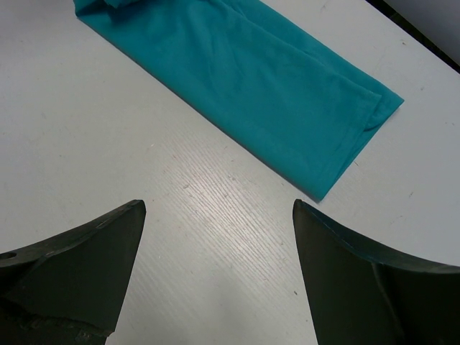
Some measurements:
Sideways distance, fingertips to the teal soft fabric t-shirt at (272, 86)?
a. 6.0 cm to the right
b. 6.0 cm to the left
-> a. 6.0 cm to the right
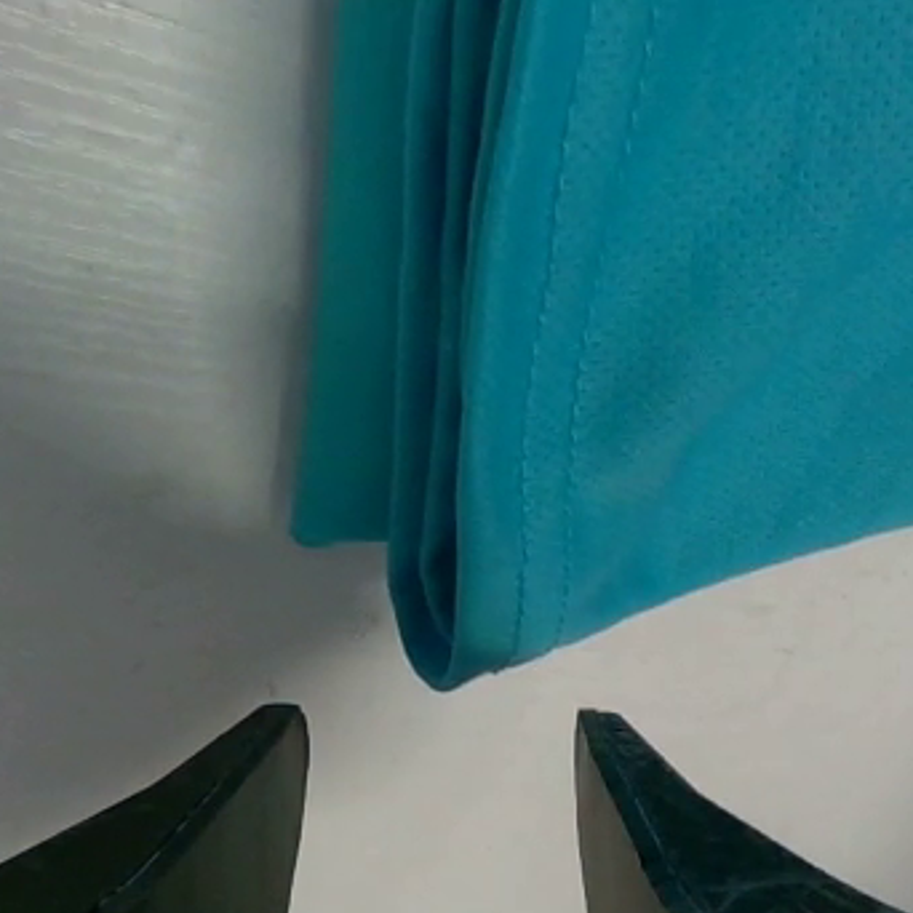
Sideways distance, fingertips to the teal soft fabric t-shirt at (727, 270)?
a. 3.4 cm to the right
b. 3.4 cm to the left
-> a. 3.4 cm to the right
